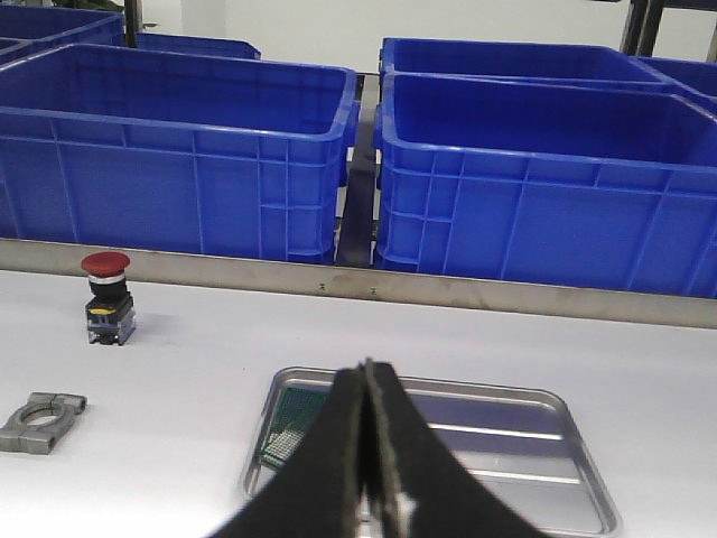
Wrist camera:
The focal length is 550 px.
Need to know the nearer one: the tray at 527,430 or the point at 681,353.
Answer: tray at 527,430
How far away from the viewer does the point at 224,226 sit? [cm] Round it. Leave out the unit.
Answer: 60
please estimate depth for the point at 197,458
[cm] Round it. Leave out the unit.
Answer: 38
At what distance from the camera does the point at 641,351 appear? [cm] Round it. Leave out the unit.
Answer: 55
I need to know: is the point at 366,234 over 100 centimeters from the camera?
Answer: No
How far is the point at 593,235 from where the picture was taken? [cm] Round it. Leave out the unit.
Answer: 58
